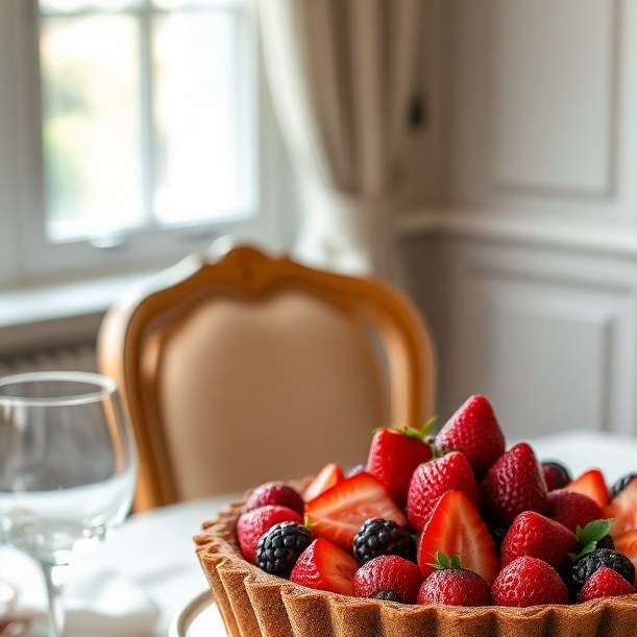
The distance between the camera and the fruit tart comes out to 97.7 cm.
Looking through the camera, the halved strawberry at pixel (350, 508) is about 103.4 cm away.
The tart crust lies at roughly 94.5 cm from the camera.
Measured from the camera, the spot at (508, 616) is 94.5 cm away.
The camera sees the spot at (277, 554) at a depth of 101.1 cm.
